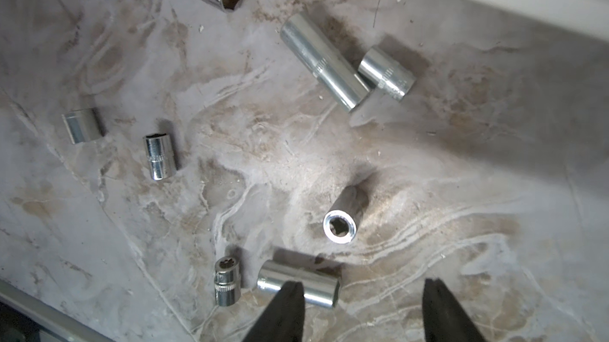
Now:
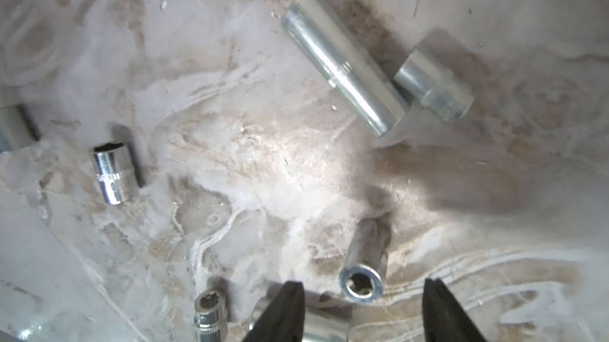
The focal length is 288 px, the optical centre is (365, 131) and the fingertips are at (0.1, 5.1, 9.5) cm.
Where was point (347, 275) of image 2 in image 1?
[329, 219]
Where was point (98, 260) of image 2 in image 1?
[139, 236]
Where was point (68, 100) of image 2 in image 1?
[128, 102]
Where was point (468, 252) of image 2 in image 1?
[429, 211]
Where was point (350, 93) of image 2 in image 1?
[327, 80]
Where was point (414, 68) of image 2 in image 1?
[370, 60]
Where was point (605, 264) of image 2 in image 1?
[537, 215]
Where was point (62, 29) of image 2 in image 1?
[129, 50]
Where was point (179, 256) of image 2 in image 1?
[204, 228]
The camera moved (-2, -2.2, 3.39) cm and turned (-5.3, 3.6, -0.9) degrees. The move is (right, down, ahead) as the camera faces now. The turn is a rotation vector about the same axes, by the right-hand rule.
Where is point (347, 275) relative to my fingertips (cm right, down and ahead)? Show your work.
In image 1: (329, 219)
Lens distortion: small
Without the rotation = (329, 219) rotated by (5.3, -3.6, 0.9) degrees = (310, 191)
Disparity in y = 191 - 275 = -84 px
Pixels from centre = 191 - 131 = 60 px
Depth = (focal length * move down - pixels from centre * move ahead) / disparity = (288 * (-2.2) - 60 * 3.39) / (-84) = (-633.6 - 203.4) / (-84) = -837 / (-84) = 10.0 cm
Right of the camera: about -0.6 cm
Down from the camera: about 4.7 cm
From the fingertips = (right, down, depth) - fingertips = (-0.6, 4.7, 10.0) - (0.1, 5.1, 9.5) = (-0.7, -0.4, 0.5) cm
Between the fingers? maybe
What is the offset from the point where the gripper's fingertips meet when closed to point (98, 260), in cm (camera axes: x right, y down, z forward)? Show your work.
In image 1: (139, 236)
Lens distortion: small
Without the rotation = (139, 236) rotated by (5.3, -3.6, 0.9) degrees = (114, 208)
Disparity in y = 208 - 260 = -52 px
Pixels from centre = 208 - 131 = 77 px
Depth = (focal length * move down - pixels from centre * move ahead) / disparity = (288 * (-2.2) - 77 * 3.39) / (-52) = (-633.6 - 261.03) / (-52) = -894.63 / (-52) = 17.2 cm
Right of the camera: about -16.0 cm
Down from the camera: about 7.2 cm
From the fingertips = (right, down, depth) - fingertips = (-16.0, 7.2, 17.2) - (0.1, 5.1, 9.5) = (-16.1, 2.1, 7.7) cm
Between the fingers? no
